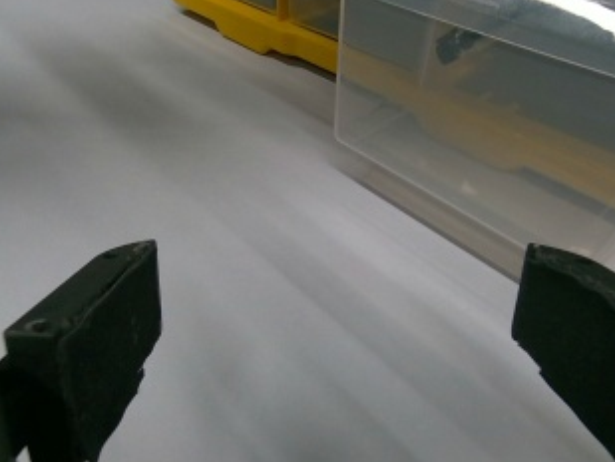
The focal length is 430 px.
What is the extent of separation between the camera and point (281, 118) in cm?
25.5

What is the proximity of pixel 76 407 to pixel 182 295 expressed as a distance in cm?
10.3

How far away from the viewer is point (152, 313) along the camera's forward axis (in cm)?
9.1

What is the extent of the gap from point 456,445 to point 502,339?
0.142 ft

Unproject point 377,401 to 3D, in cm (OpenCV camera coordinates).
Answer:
(2.2, 5.4, 13.8)

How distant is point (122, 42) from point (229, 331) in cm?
27.7

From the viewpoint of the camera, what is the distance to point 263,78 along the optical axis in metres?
0.290

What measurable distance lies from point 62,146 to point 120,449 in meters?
0.173

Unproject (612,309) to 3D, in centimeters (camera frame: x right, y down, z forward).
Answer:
(4.6, 1.2, 6.6)

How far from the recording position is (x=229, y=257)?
179 millimetres

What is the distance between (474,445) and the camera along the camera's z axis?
0.426 feet

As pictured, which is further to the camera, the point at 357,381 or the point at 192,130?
the point at 192,130

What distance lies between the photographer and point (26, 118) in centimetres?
25.2

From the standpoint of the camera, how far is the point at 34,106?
26.1cm

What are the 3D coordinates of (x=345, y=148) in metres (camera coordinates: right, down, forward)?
(0.020, -0.045, 0.235)

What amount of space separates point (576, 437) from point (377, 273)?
8.2 centimetres

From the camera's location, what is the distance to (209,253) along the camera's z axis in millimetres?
180

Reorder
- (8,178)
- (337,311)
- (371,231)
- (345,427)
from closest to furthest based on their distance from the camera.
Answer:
(345,427)
(337,311)
(371,231)
(8,178)

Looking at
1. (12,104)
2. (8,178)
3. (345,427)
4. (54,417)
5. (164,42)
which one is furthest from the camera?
(164,42)

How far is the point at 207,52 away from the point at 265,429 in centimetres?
27.4

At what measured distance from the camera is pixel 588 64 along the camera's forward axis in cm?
10.2

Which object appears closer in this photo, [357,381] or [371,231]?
[357,381]

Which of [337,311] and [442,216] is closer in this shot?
[337,311]
